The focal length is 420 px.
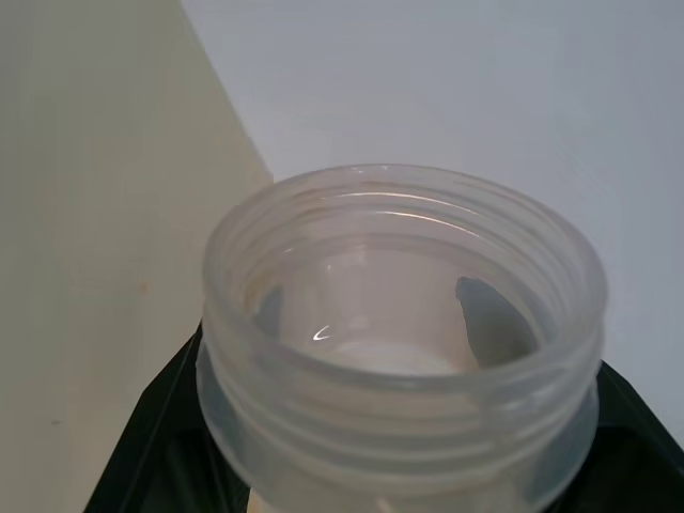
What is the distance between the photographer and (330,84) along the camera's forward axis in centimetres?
48.7

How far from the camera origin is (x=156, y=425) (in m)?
0.062

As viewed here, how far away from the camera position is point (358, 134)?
0.478 meters

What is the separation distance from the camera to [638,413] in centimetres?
6.6

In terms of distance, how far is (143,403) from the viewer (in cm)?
6.9

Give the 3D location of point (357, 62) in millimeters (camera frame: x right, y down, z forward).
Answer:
(24, -216, 469)

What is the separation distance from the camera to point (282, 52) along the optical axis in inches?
19.87

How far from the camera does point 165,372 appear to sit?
0.073 metres

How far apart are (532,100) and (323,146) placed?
22.7 centimetres

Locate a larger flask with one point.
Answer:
(401,322)

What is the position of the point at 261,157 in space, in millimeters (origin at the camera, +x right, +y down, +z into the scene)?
(-97, -128, 548)

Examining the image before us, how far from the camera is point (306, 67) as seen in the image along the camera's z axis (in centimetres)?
49.6
